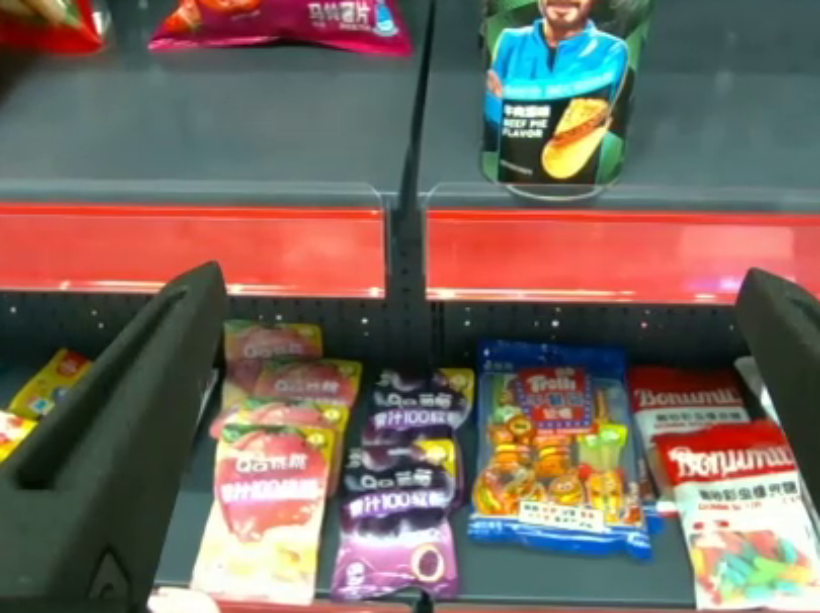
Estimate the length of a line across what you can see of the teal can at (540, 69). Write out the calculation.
Actual size ≈ 5.8 cm
Edges: (486, 69), (633, 71)
Size in the image = sqrt((633 - 486)^2 + (71 - 69)^2) = 147 px
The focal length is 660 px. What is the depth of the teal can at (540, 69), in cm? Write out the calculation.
Distance from the camera = focal length * actual size / size in the image = 660 * 5.8 / 147 = 26.0 cm
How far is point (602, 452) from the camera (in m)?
0.633
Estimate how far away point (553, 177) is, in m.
0.277
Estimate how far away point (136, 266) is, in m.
0.296
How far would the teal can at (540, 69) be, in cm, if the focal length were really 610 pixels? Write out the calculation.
Distance from the camera = focal length * actual size / size in the image = 610 * 5.8 / 147 = 24.1 cm
